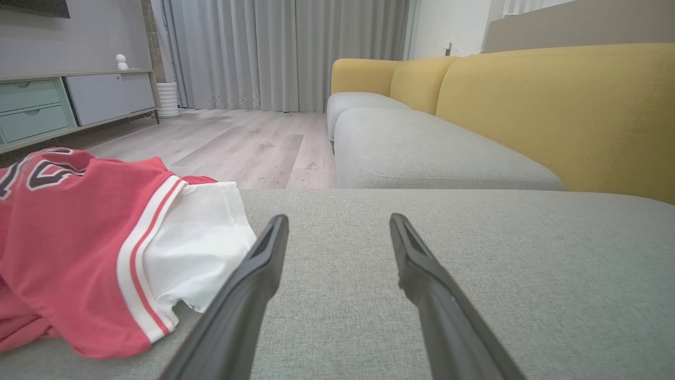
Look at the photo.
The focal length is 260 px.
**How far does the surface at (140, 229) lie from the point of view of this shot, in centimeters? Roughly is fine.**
20 cm

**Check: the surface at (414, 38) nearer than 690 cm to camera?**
yep

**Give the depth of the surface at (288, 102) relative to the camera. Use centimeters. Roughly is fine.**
350 cm

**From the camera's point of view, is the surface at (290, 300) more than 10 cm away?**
yep

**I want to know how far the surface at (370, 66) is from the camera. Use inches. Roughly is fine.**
101 in

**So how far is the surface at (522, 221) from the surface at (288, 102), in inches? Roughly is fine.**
140 in

